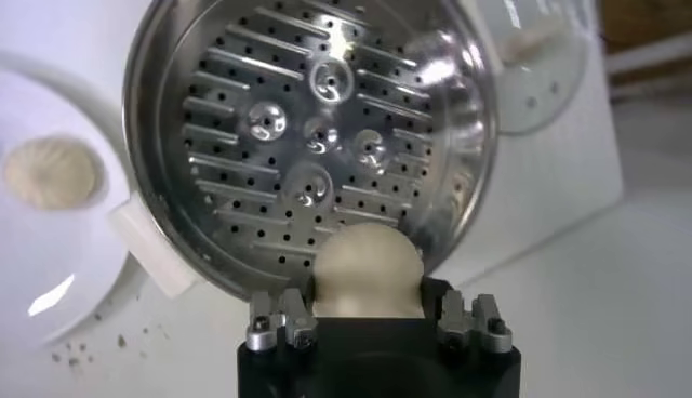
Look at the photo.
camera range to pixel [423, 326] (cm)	16
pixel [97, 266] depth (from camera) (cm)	42
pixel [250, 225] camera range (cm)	33
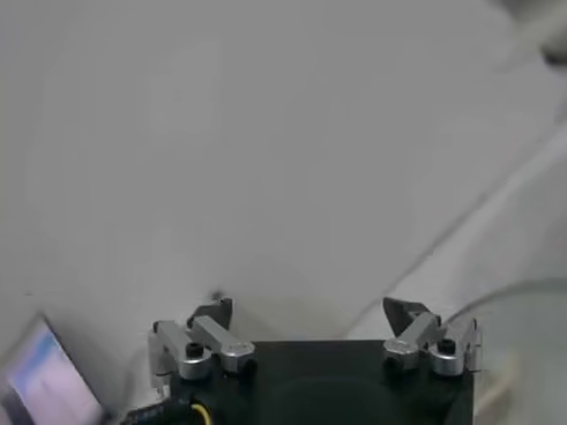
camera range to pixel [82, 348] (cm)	76
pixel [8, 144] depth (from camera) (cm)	68
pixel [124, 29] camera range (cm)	60
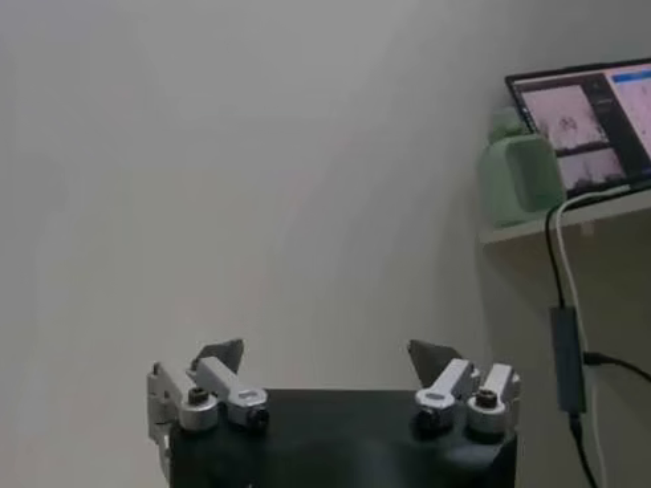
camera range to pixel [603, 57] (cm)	87
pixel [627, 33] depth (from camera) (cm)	89
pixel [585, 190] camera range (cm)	73
